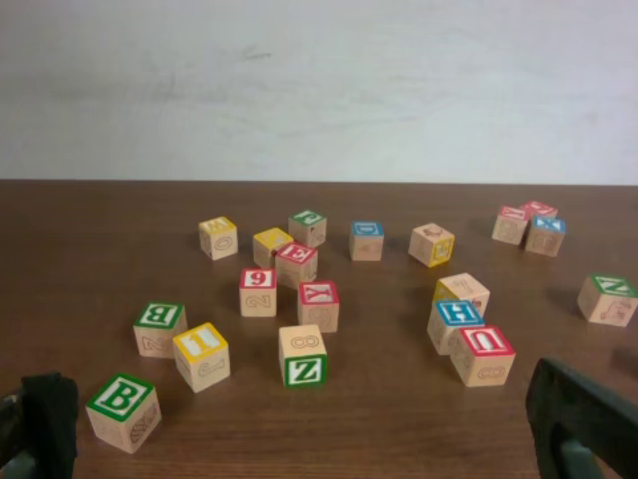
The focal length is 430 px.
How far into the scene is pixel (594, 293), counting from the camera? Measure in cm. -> Pixel (594, 293) appears at a camera distance of 38.4 centimetres.
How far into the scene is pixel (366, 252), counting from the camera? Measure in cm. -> Pixel (366, 252) appears at a camera distance of 44.9 centimetres.
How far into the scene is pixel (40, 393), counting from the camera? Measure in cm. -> Pixel (40, 393) appears at a camera distance of 7.8 centimetres.
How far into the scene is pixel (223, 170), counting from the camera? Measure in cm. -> Pixel (223, 170) appears at a camera distance of 61.1 centimetres.
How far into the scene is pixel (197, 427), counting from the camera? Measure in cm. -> Pixel (197, 427) appears at a camera distance of 27.3 centimetres.
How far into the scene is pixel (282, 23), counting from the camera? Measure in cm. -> Pixel (282, 23) appears at a camera distance of 52.1 centimetres.
